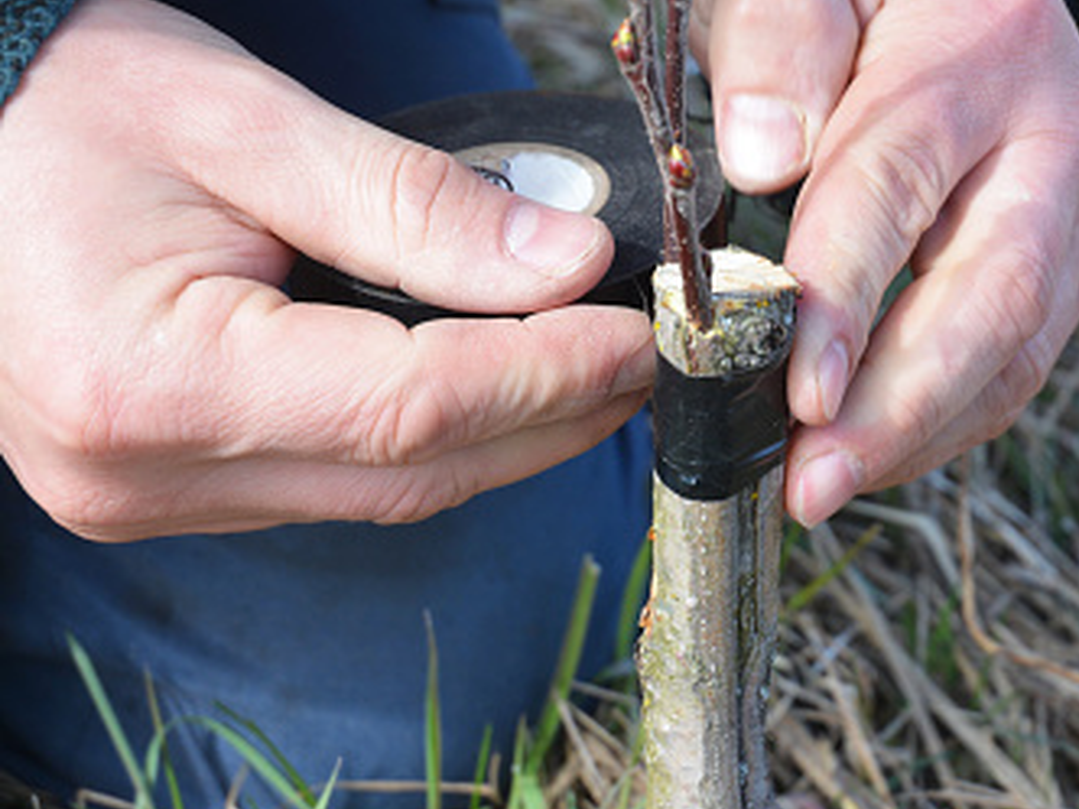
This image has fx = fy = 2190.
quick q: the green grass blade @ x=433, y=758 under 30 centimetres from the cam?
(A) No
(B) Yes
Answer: (A)
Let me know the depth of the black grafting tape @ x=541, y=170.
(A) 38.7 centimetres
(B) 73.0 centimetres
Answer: (A)
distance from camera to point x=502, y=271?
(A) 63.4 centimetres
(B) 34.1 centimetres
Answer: (B)
